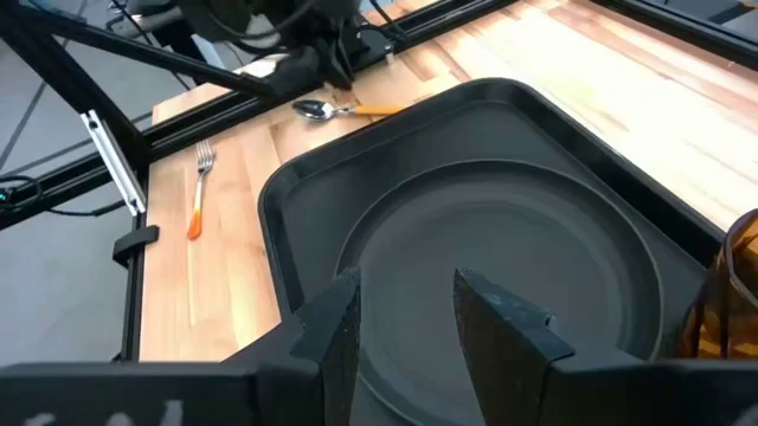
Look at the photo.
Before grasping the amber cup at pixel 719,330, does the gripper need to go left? No
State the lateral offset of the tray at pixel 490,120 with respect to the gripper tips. 12.9 centimeters to the right
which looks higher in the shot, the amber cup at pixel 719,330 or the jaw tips The jaw tips
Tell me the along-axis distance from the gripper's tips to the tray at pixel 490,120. 38.8 centimeters
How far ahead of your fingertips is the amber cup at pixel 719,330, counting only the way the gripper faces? 8.9 centimeters
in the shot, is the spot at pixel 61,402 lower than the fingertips Yes
